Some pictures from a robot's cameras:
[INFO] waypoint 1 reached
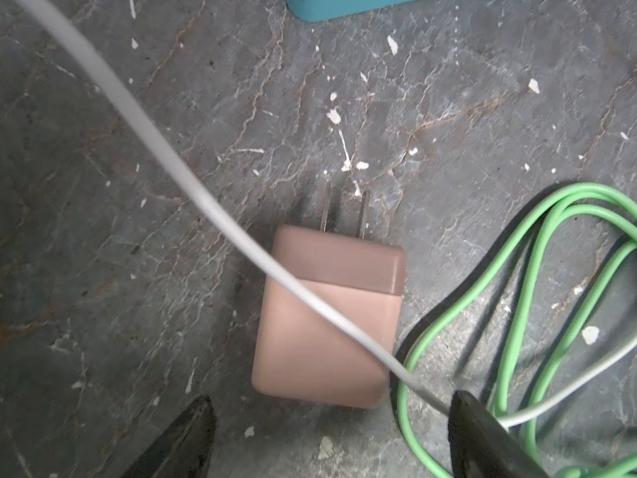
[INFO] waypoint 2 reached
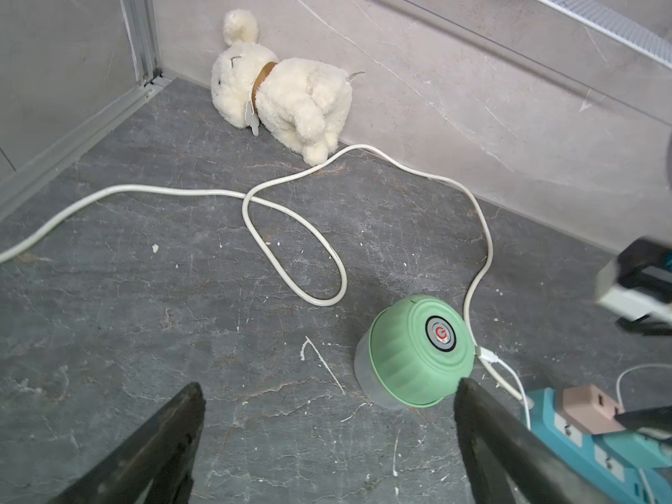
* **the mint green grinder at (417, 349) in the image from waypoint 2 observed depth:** 0.235 m.
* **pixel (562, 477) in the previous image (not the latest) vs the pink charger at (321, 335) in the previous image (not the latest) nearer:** The pink charger at (321, 335) in the previous image (not the latest).
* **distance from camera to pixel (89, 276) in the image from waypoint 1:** 0.116 m.
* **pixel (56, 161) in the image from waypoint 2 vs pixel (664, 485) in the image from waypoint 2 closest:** Pixel (664, 485) in the image from waypoint 2.
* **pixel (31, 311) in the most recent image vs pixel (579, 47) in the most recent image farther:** Pixel (579, 47) in the most recent image.
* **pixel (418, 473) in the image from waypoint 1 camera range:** 0.121 m.
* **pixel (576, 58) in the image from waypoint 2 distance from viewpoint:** 0.435 m.
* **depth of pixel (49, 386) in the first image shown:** 0.114 m.
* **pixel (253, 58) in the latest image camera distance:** 0.427 m.
